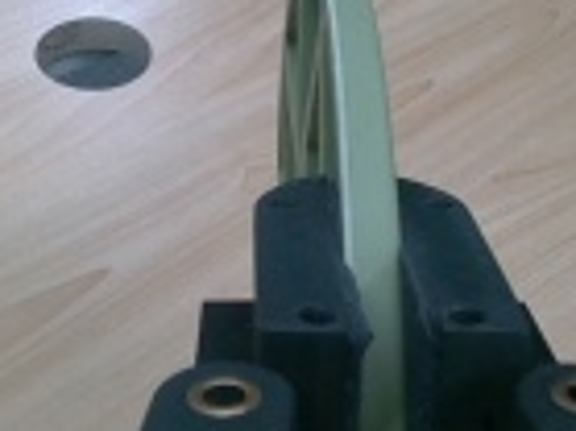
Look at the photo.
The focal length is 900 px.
(1) How far off is point <10, 221> from whoever took this picture in inches? Leave out the unit.
Solution: 12.6
(2) Distance from camera: which is greater, point <35, 31> or point <151, 184>?
Solution: point <35, 31>
(3) Find which of point <196, 113> and point <312, 366> lies farther from the camera.
Solution: point <196, 113>
(4) What depth does the camera see point <428, 271> at in inches? Leave out the unit.
Solution: 3.5
(5) how far away is point <151, 184> from point <312, 366>
(in inches) Leave out the unit.
Solution: 10.6
(6) please estimate depth for point <312, 238>
(in inches) Leave out the unit.
Solution: 3.8
(7) Can you measure point <35, 31> to point <428, 271> in inches? Leave out the unit.
Solution: 13.4
